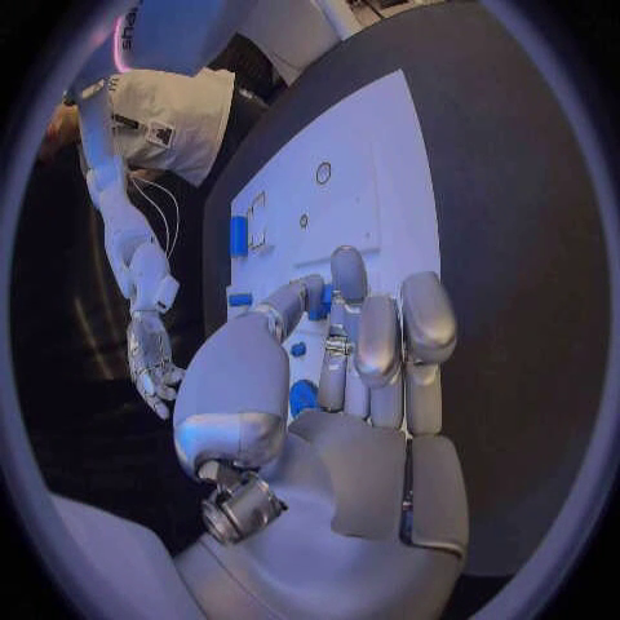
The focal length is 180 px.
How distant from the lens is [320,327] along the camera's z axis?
191mm

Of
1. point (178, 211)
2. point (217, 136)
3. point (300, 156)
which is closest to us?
point (300, 156)

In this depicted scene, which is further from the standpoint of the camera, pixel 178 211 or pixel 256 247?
pixel 178 211

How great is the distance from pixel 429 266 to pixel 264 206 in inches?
9.15

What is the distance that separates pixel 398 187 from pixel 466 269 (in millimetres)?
82

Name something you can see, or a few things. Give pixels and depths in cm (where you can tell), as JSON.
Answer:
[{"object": "blue peg", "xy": [317, 314]}, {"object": "board", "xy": [375, 180], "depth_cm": 14.4}]

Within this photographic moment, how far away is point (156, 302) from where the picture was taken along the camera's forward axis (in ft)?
0.790

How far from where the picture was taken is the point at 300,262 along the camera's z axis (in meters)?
0.209

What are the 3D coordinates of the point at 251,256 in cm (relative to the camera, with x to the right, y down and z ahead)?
(-10.8, -7.8, 29.8)

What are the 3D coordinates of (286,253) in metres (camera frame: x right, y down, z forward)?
(-0.034, -0.061, 0.229)

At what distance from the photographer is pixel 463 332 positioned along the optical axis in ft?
0.366

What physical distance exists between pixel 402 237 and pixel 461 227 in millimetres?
53

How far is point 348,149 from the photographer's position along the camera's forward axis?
0.157 metres

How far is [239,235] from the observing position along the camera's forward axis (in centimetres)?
28.6

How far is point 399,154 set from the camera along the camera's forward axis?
0.126 metres

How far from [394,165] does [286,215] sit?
0.470ft

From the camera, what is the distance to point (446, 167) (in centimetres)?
10.3

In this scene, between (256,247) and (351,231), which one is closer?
(351,231)
